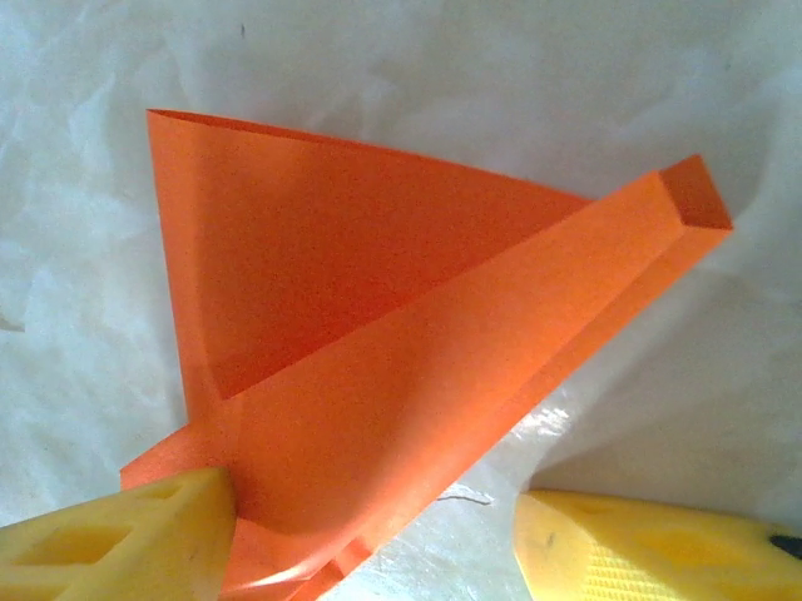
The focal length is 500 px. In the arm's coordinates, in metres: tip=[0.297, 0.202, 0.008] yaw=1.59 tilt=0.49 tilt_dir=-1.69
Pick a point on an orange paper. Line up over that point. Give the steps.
Orange paper: pixel (380, 306)
Going straight down, the gripper lands at: (404, 491)
Gap right in the image ≈ -0.004 m
Gap up in the image ≈ 0.038 m
Image right, in the arm's axes = (cos(yaw), sin(yaw)) = (cos(1.59), sin(1.59)) = (-0.019, 1.000)
Image up, in the arm's axes = (-sin(yaw), cos(yaw)) = (-1.000, -0.019)
Move = gap right * image right + gap up * image up = -0.004 * (-0.019, 1.000) + 0.038 * (-1.000, -0.019) = (-0.038, -0.005) m
Target = tip + move = (0.297, 0.202) + (-0.038, -0.005) = (0.259, 0.197) m
Distance to move = sqrt((-0.038)^2 + (-0.005)^2) = 0.038 m
Lined up before moving (within 0.02 m)? 0.038 >= 0.02, so no
